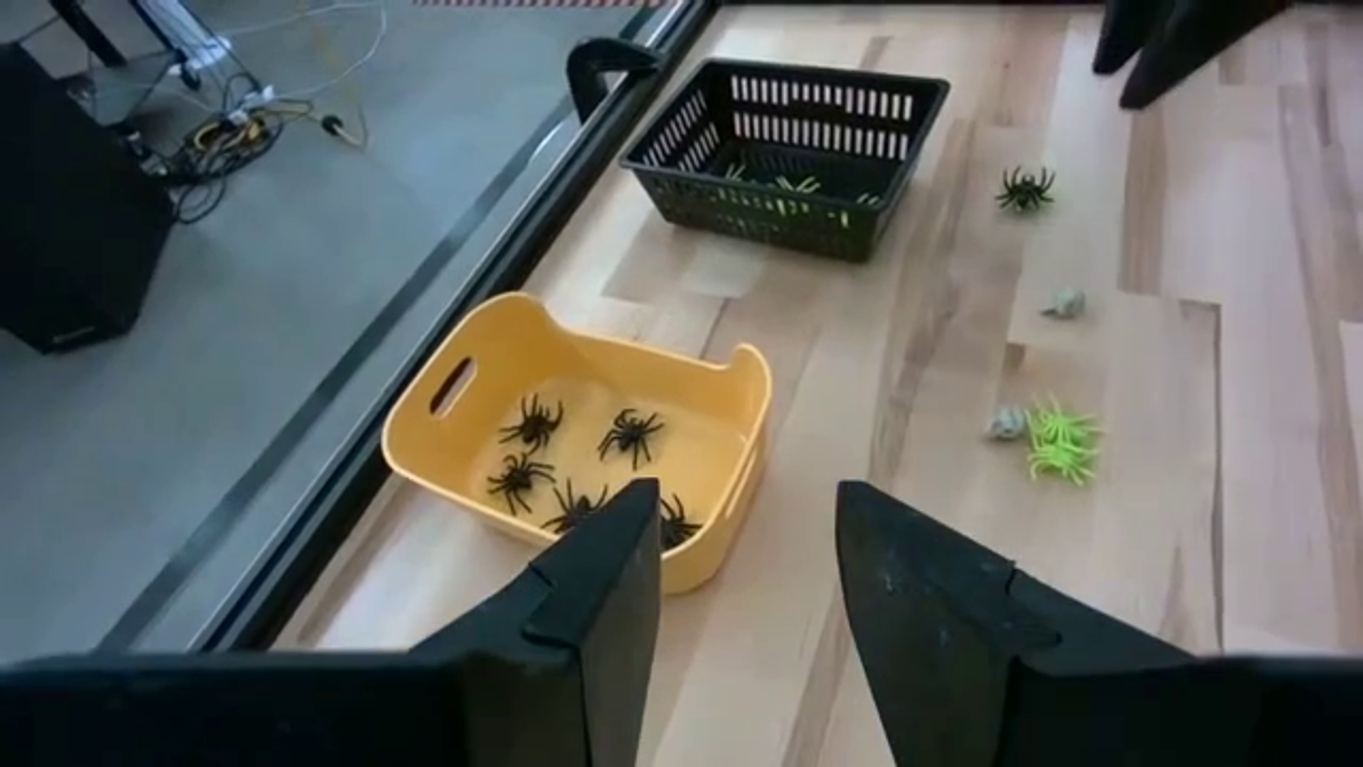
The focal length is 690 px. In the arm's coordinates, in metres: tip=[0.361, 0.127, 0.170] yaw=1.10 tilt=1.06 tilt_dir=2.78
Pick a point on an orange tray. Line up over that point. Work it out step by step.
Orange tray: pixel (507, 361)
Where the gripper would land: (813, 761)
Offset right in the image ≈ -0.128 m
Offset up in the image ≈ 0.176 m
Image right, in the arm's axes = (cos(yaw), sin(yaw)) = (cos(1.10), sin(1.10)) = (0.454, 0.891)
Image up, in the arm's axes = (-sin(yaw), cos(yaw)) = (-0.891, 0.454)
Move = offset right × image right + offset up × image up = -0.128 × (0.454, 0.891) + 0.176 × (-0.891, 0.454) = (-0.215, -0.034) m
New position = tip + move = (0.361, 0.127) + (-0.215, -0.034) = (0.146, 0.093) m
Length of the move = √((-0.215)² + (-0.034)²) = 0.218 m
Lined up already (within 0.02 m)? 0.218 ≥ 0.02, so no
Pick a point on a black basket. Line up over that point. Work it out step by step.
Black basket: pixel (774, 158)
Where the gripper would land: (813, 761)
Offset right in the image ≈ 0.015 m, after correcting for the viewing angle (in raw pixels, the point is left of the landing spot)
Offset up in the image ≈ 0.342 m
Image right, in the arm's axes = (cos(yaw), sin(yaw)) = (cos(1.10), sin(1.10)) = (0.454, 0.891)
Image up, in the arm's axes = (-sin(yaw), cos(yaw)) = (-0.891, 0.454)
Move = offset right × image right + offset up × image up = 0.015 × (0.454, 0.891) + 0.342 × (-0.891, 0.454) = (-0.298, 0.169) m
New position = tip + move = (0.361, 0.127) + (-0.298, 0.169) = (0.063, 0.296) m
Length of the move = √((-0.298)² + 0.169²) = 0.343 m
Lined up already (within 0.02 m)? 0.343 ≥ 0.02, so no
